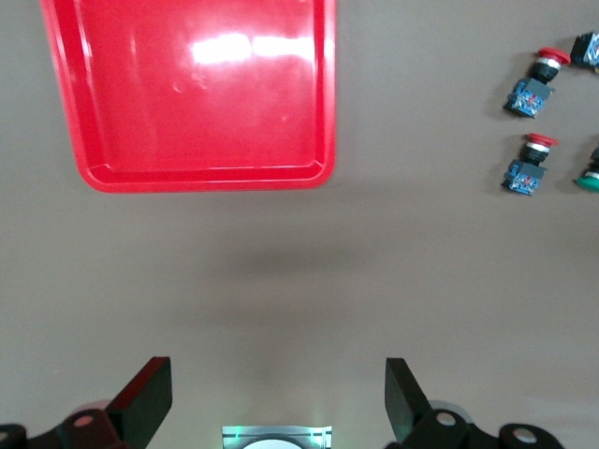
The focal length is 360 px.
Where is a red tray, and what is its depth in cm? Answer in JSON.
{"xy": [205, 177], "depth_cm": 48.0}
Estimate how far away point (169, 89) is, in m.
0.460
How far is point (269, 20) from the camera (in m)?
0.437
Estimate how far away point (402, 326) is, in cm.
57.7
